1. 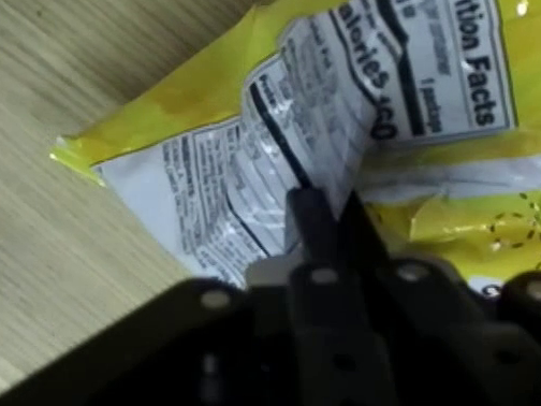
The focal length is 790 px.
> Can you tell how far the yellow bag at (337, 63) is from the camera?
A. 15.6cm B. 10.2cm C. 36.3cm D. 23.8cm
A
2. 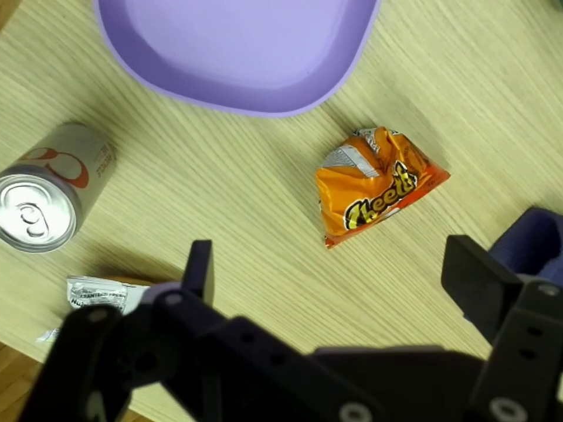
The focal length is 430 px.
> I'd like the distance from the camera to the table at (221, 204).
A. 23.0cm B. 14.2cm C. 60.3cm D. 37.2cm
D
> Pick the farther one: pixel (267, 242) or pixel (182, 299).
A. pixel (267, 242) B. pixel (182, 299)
A
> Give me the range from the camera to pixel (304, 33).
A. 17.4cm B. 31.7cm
B
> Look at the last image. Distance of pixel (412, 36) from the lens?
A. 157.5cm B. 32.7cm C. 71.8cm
B
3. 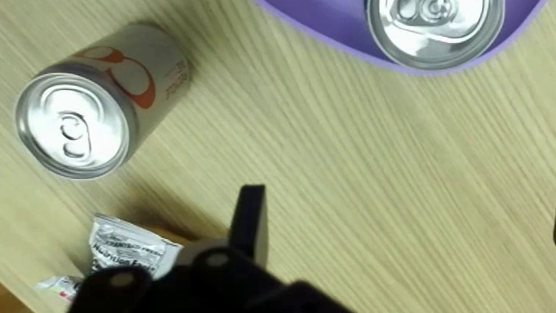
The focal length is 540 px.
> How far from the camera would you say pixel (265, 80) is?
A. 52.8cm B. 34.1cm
B
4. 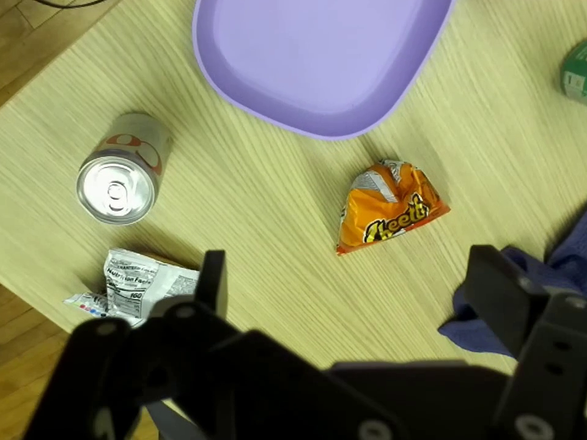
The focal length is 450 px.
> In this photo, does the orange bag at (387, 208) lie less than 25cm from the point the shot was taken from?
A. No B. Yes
A
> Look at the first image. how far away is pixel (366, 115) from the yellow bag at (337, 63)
1.2cm.
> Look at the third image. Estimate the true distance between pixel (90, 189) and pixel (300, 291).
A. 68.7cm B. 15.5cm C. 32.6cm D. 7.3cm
C
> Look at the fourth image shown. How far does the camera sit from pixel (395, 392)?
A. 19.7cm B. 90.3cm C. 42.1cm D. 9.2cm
D
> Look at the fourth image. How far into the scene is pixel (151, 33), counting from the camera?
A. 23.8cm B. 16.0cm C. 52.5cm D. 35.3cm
D
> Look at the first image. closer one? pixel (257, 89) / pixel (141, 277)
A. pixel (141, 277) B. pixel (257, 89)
B
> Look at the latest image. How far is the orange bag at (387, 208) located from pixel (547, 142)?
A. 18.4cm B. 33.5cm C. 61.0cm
A
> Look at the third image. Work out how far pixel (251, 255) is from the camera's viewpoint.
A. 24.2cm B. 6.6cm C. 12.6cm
C
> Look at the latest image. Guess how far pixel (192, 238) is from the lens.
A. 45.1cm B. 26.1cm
A
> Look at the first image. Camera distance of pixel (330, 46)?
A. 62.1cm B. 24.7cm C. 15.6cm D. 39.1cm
C
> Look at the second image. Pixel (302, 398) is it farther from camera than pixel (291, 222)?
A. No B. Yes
A
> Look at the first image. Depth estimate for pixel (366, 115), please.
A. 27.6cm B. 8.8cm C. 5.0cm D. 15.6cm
D
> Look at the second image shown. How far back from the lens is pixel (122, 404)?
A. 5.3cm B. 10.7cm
B
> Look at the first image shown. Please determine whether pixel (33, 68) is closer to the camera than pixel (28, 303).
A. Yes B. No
A
